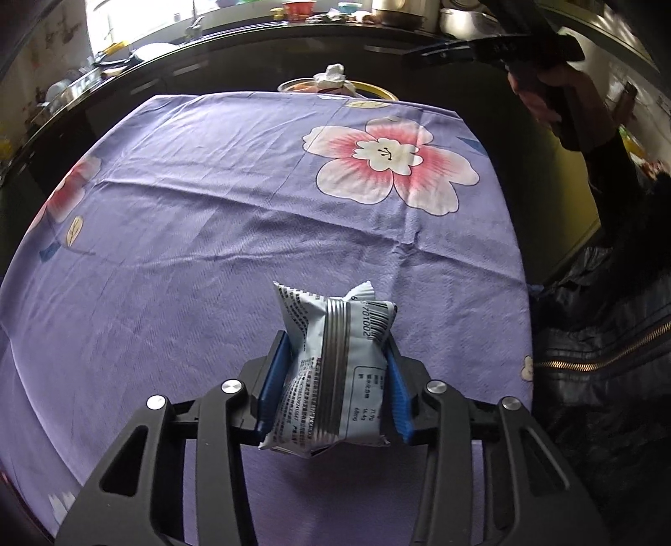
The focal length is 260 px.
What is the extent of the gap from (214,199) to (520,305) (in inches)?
9.38

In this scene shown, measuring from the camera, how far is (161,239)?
6.35 inches

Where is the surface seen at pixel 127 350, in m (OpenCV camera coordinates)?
(-0.128, 0.047, 0.118)

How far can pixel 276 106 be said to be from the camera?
27.7 centimetres

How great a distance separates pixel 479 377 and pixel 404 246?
0.306ft

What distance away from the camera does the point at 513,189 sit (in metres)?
0.852

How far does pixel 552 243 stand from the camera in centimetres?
69.4

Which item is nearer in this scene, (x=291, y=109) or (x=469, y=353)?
(x=469, y=353)

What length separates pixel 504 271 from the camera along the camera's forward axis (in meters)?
0.155

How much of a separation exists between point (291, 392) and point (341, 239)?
10.4cm

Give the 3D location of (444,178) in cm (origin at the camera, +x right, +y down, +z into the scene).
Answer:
(9.9, -8.6, 20.4)

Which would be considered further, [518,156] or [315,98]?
[518,156]

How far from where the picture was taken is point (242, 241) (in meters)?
0.161

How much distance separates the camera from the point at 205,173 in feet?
0.658

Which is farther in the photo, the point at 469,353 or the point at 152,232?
the point at 152,232

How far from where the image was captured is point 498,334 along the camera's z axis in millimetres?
132

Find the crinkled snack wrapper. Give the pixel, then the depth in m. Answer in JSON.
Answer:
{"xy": [335, 365], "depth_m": 0.087}

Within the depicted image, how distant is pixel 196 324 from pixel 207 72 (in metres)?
0.838

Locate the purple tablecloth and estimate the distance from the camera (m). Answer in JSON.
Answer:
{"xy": [209, 234], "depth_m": 0.163}
